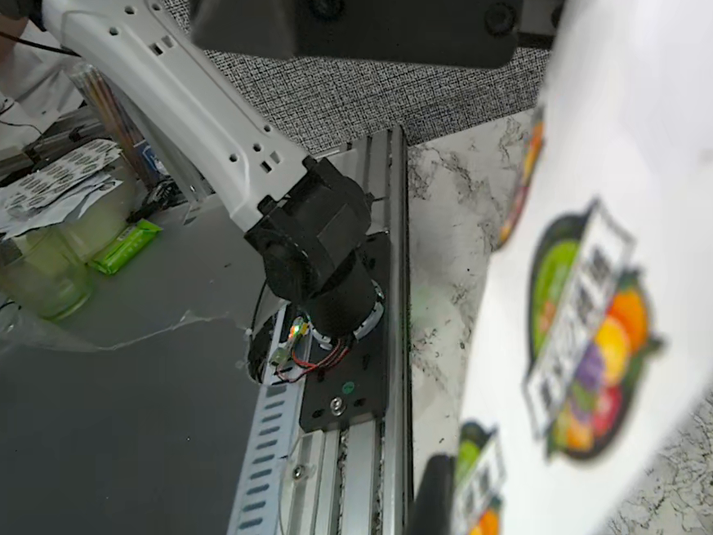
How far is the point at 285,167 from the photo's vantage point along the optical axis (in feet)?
1.420

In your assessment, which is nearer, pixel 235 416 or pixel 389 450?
pixel 389 450

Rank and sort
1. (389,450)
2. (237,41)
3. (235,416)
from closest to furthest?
(237,41) < (389,450) < (235,416)

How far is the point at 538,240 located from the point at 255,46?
0.069 m

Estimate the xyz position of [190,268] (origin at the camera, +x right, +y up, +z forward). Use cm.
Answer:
(-19.9, 0.6, 74.4)

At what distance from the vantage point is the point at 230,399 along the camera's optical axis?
0.555 metres

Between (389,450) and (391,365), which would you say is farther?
(391,365)

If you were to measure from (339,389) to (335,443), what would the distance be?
4.2 cm

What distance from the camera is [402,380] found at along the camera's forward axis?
1.560ft

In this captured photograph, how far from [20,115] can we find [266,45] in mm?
1533

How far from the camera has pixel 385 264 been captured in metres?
0.570

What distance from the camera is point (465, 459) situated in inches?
3.58

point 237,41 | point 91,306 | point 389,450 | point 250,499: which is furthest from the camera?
point 91,306

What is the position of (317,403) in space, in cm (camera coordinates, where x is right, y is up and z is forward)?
(-2.8, -10.2, 49.3)

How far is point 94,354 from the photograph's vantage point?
697 millimetres

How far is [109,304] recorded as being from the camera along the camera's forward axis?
2.501 ft

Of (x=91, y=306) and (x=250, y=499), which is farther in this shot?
(x=91, y=306)

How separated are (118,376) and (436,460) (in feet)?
2.015

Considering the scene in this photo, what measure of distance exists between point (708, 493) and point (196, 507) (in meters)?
0.375

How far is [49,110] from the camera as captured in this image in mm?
1442

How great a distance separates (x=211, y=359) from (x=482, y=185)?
0.331m

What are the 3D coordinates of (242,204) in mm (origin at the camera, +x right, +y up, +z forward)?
(-81, 46, 427)

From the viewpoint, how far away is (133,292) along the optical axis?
2.498 feet
